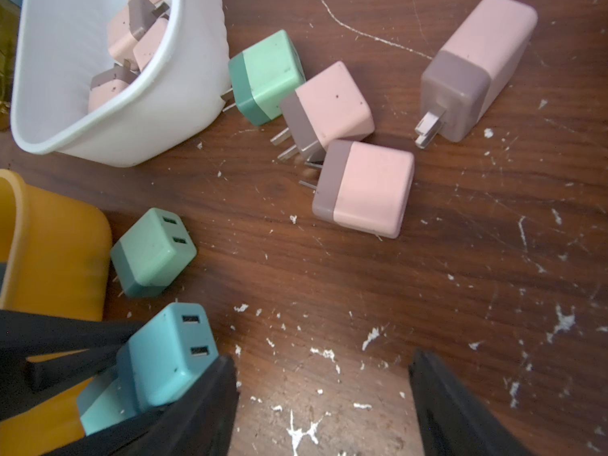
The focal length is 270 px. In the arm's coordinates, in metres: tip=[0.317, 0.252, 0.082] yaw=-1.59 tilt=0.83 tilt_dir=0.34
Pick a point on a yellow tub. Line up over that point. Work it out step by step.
Yellow tub: at (54, 240)
Going straight down, the gripper lands at: (356, 346)
Gap right in the image ≈ -0.201 m
Gap up in the image ≈ 0.058 m
Image right, in the arm's axes = (cos(yaw), sin(yaw)) = (cos(-1.59), sin(-1.59)) = (-0.019, -1.000)
Image up, in the arm's axes = (-sin(yaw), cos(yaw)) = (1.000, -0.019)
Move = gap right * image right + gap up * image up = -0.201 * (-0.019, -1.000) + 0.058 * (1.000, -0.019) = (0.062, 0.200) m
New position = tip + move = (0.317, 0.252) + (0.062, 0.200) = (0.379, 0.452) m
Length of the move = sqrt(0.062^2 + 0.200^2) = 0.209 m
Lined up to begin with (within 0.02 m)? 0.209 >= 0.02, so no
